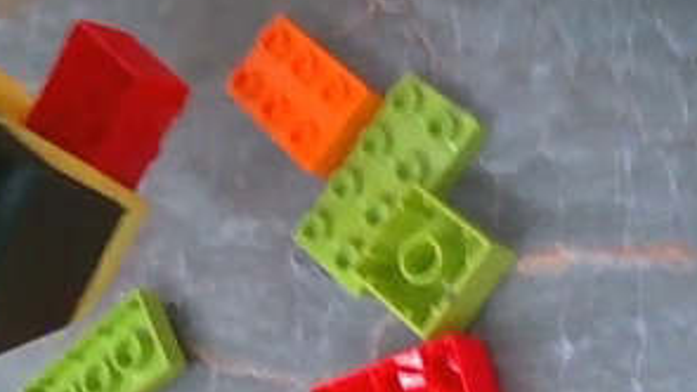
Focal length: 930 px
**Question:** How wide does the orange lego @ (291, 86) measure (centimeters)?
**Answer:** The orange lego @ (291, 86): about 3.1 cm.

